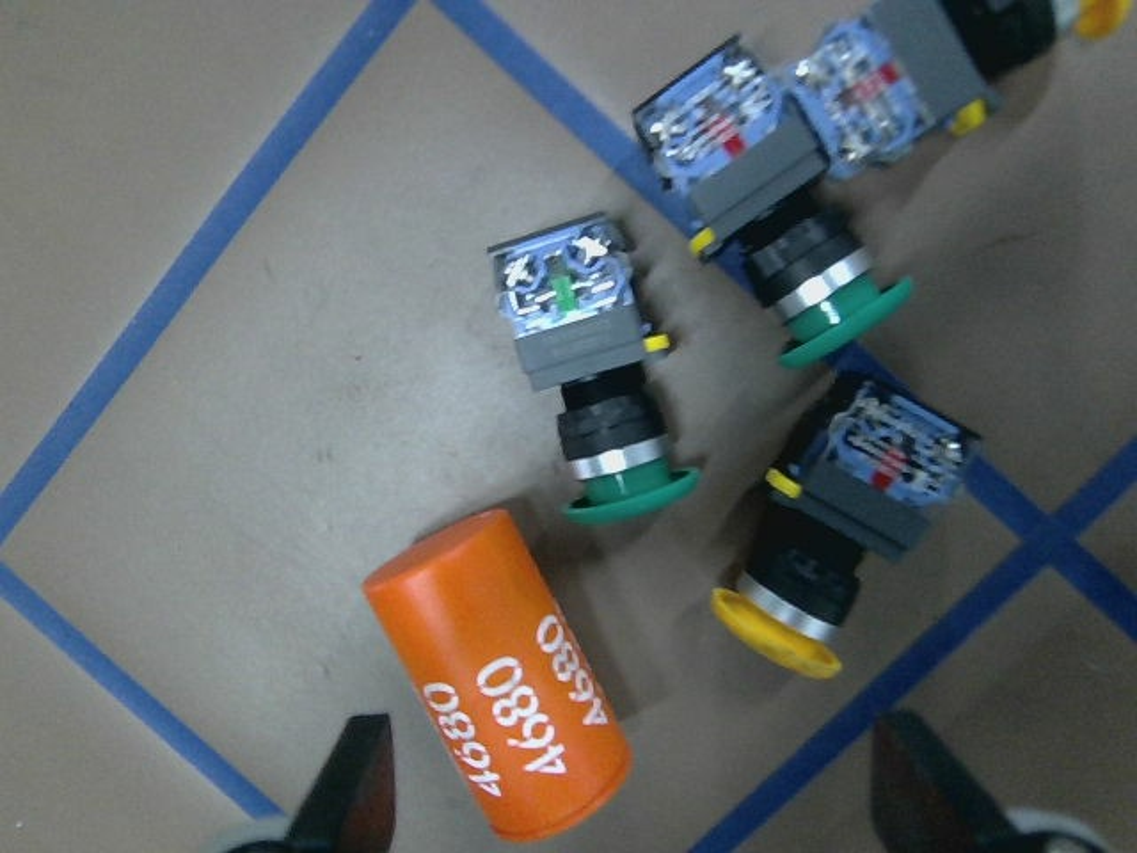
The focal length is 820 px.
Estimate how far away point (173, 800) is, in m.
0.28
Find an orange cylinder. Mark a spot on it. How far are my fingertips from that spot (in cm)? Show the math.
Where the fingertips would meet: at (636, 725), depth ≈ 16.0 cm
Orange cylinder: at (468, 612), depth ≈ 21.2 cm
Forward = object depth - fingertip depth = 21.2 - 16.0 = 5.2 cm
Right of the fingertips ≈ -4.0 cm
Down from the fingertips ≈ -1.0 cm
Total distance = √(forward² + right² + down²) = √(5.2² + (-4.0)² + (-1.0)²) = 6.6 cm
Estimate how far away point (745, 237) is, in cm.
20.6
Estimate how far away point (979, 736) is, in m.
0.25
